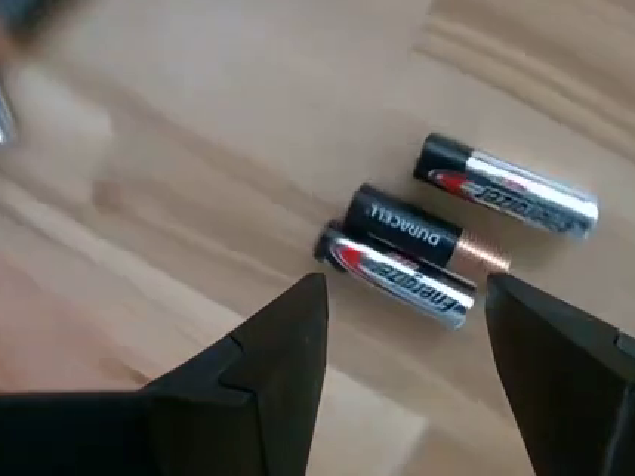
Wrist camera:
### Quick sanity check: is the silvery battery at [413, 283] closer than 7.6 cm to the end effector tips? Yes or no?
yes

